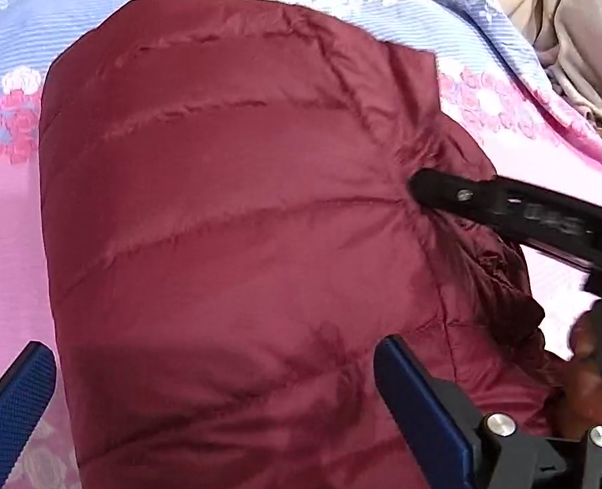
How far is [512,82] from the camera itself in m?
0.514

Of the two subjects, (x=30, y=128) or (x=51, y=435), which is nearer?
(x=51, y=435)

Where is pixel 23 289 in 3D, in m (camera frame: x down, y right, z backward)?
(0.027, -0.150, -0.188)

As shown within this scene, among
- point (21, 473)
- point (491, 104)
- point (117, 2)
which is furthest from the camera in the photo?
point (491, 104)

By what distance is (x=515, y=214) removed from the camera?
130 mm

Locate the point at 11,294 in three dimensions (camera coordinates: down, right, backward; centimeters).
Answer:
(3.0, -15.6, -18.4)

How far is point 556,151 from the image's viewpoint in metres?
0.481

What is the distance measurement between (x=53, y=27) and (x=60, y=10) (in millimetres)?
28

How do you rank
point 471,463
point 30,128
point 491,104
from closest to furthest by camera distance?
point 471,463, point 30,128, point 491,104

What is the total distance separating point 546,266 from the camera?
1.084 ft

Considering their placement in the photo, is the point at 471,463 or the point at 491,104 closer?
the point at 471,463

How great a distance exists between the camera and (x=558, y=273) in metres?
0.330

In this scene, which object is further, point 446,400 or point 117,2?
point 117,2

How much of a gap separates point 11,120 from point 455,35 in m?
0.544

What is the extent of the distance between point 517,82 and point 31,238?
62.6 cm

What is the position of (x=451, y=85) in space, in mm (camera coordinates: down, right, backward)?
(-189, 194, -459)

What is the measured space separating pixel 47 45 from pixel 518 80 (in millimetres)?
611

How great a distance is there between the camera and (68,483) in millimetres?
140

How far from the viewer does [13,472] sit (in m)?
0.132

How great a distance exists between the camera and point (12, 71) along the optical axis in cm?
28.4

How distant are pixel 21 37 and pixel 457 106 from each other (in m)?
0.476

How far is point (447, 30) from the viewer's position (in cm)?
49.0
